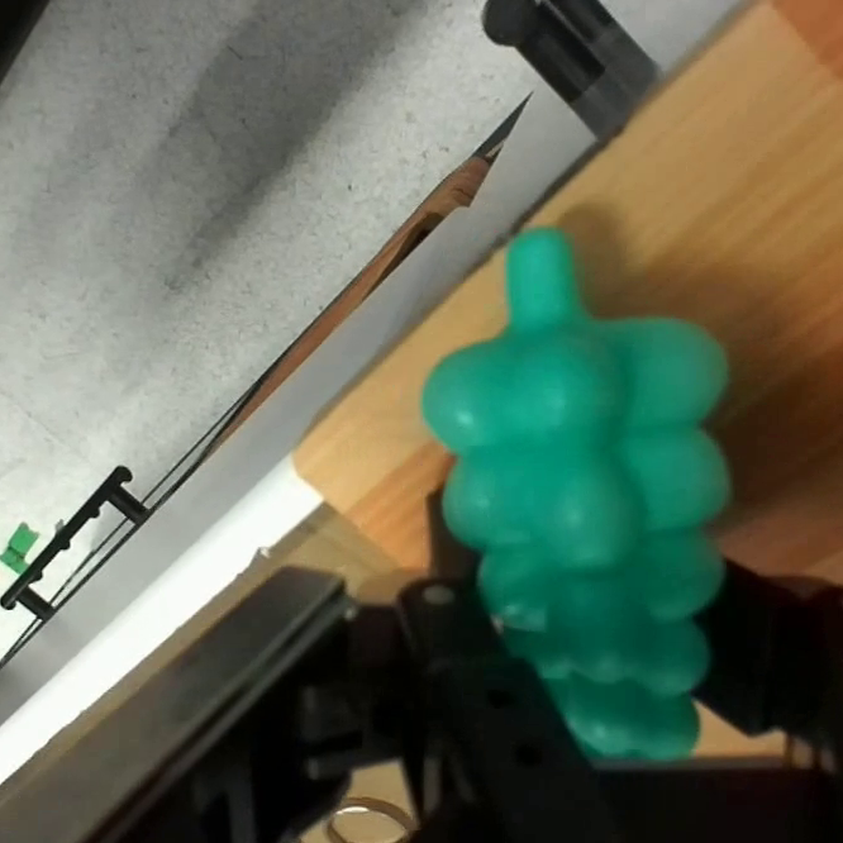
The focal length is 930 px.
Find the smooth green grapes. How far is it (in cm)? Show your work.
Position in the image: (584, 494)
Edge pixels: (443, 498), (729, 492)
Span in the image = sqrt((729 - 443)^2 + (498 - 492)^2) = 286 px
True span ≈ 4.1 cm
Distance from the camera = focal length * true span / span in the image = 930 * 4.1 / 286 = 13.3 cm
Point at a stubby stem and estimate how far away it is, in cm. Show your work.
Position in the image: (543, 277)
Edge pixels: (540, 231), (548, 329)
Span in the image = sqrt((548 - 540)^2 + (329 - 231)^2) = 98 px
True span ≈ 1.4 cm
Distance from the camera = focal length * true span / span in the image = 930 * 1.4 / 98 = 13.3 cm
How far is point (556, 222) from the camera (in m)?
0.140
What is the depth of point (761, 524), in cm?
15.9
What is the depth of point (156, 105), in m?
0.788
